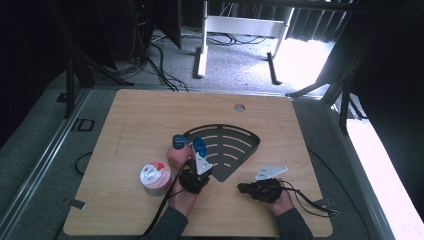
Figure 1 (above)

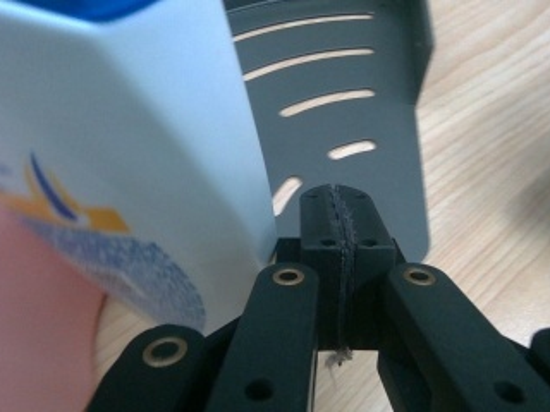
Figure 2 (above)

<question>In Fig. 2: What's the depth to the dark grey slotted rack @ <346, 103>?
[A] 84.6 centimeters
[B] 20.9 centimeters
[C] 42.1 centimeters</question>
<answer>B</answer>
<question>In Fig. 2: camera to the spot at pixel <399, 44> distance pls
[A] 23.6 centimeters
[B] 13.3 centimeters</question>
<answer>A</answer>
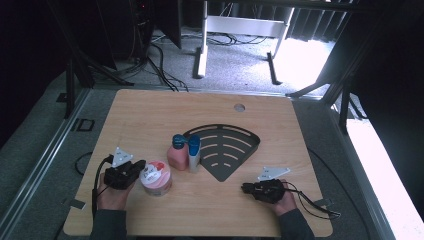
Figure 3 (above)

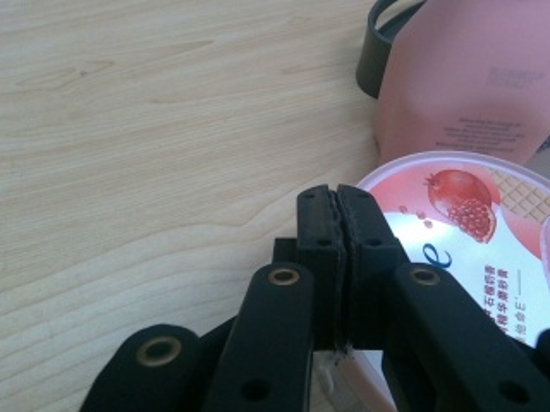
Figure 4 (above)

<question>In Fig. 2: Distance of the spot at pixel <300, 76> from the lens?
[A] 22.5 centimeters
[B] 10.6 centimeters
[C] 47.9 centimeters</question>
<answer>A</answer>
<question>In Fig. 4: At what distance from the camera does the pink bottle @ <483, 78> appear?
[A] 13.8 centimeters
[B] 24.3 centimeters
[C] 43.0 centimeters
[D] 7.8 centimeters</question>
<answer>A</answer>
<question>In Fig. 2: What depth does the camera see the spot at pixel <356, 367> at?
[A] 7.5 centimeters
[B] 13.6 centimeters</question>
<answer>B</answer>
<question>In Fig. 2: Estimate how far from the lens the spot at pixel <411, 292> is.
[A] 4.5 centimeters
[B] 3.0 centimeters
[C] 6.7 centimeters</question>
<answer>C</answer>
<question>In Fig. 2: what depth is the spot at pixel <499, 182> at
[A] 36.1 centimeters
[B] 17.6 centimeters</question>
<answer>B</answer>
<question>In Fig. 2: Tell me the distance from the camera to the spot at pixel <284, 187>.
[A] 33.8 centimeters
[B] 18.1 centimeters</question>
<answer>B</answer>
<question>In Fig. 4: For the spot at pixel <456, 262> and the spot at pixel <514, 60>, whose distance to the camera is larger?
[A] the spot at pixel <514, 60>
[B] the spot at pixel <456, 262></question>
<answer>A</answer>
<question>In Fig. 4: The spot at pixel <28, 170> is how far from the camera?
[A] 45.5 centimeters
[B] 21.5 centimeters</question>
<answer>B</answer>
